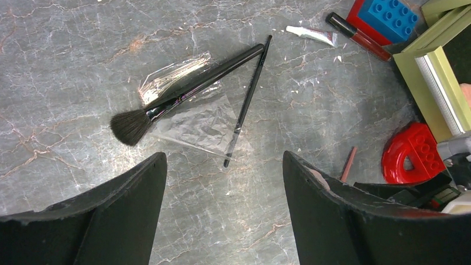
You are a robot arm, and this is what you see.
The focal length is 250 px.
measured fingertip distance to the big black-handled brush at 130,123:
6.0 inches
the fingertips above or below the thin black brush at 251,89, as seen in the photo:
below
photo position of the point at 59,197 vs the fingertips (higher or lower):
lower
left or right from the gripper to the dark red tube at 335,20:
right
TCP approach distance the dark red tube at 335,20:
8.2 inches
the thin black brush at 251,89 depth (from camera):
11.8 inches
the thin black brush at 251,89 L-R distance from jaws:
right by 1.2 inches
